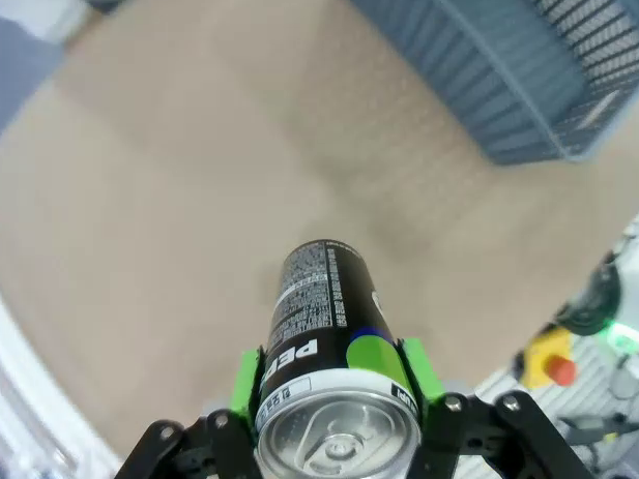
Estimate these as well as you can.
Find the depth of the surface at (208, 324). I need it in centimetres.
35.2 cm
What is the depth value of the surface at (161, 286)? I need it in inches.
13.8 in
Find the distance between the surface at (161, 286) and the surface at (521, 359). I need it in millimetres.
516 mm
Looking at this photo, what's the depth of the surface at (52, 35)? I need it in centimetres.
33.6 cm
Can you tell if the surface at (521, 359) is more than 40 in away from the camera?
no
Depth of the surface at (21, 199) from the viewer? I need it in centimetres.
34.2 cm
